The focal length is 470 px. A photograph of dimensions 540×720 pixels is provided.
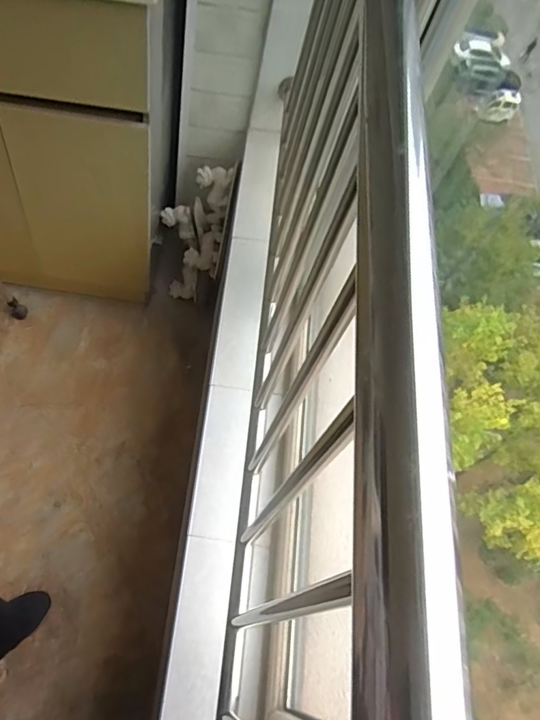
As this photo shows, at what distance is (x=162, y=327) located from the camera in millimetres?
1539

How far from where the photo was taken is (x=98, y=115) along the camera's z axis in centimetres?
108.8

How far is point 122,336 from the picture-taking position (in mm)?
1493

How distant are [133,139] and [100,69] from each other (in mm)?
189

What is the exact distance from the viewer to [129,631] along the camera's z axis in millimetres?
999

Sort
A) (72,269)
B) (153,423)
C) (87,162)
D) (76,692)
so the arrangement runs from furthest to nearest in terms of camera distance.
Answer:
1. (72,269)
2. (153,423)
3. (87,162)
4. (76,692)

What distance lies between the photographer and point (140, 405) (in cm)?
137.1

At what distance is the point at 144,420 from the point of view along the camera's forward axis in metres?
1.342

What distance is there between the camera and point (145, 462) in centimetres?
127.3

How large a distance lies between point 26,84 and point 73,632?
4.167 feet

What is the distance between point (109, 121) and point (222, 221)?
511 millimetres

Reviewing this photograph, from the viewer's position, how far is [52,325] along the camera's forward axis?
144.1 cm

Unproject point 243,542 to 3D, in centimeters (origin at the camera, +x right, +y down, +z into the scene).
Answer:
(-4.7, 29.3, 70.8)

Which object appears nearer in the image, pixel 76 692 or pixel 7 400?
pixel 76 692

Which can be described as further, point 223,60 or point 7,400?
point 223,60

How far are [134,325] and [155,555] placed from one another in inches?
29.72

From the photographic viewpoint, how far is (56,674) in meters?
0.928

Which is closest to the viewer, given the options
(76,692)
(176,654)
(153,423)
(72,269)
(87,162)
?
(176,654)

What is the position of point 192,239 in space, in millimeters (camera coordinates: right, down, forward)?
(-275, -371, 1584)

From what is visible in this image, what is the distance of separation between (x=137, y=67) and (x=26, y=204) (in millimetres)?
520

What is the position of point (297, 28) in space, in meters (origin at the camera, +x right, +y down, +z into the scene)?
(0.033, -0.808, 1.382)

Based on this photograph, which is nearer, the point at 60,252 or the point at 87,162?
the point at 87,162

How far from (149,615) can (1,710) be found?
1.339ft
